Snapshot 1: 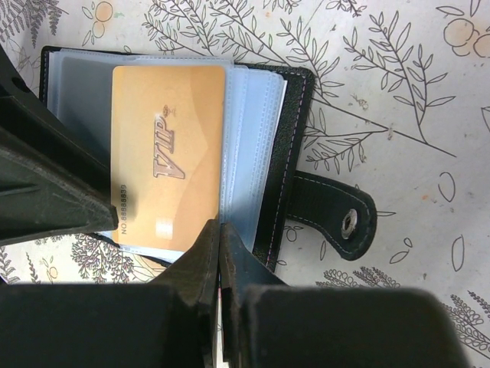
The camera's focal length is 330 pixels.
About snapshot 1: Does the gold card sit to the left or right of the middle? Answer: left
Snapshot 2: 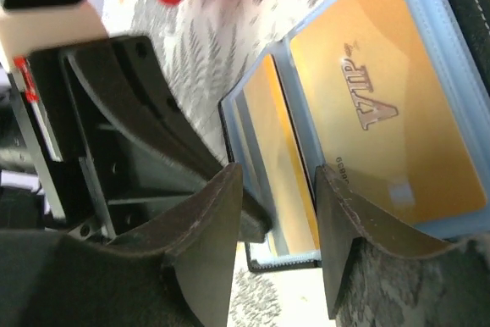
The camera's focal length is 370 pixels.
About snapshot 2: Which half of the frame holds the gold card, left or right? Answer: right
